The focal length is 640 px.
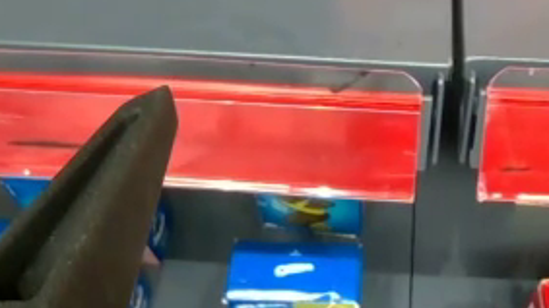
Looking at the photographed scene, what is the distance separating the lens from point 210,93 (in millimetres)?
216

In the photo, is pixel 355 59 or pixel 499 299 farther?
pixel 499 299

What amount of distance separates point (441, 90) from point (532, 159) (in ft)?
0.13

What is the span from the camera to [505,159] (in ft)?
0.67

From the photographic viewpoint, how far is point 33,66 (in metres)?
0.23

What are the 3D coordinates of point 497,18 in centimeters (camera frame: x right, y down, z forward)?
(7.6, -4.7, 20.6)

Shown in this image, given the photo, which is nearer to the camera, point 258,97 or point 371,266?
point 258,97

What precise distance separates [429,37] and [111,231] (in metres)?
0.14

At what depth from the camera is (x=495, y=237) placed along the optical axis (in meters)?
0.58

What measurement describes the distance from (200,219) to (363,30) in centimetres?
43.7

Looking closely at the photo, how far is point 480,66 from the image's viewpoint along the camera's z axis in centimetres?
19.8

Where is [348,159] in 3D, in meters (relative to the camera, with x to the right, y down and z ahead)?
(0.026, 0.002, 0.219)

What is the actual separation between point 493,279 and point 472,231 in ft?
0.17

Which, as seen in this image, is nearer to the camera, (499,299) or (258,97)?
(258,97)

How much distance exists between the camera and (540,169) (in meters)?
0.20

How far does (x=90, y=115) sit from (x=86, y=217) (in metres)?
0.14

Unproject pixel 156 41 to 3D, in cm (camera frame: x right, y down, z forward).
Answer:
(-3.9, -3.8, 22.1)

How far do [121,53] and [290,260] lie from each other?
29.1 cm

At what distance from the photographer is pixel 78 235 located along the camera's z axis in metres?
0.09

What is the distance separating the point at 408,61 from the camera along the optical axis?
0.20 meters

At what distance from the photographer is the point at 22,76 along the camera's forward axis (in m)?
0.23
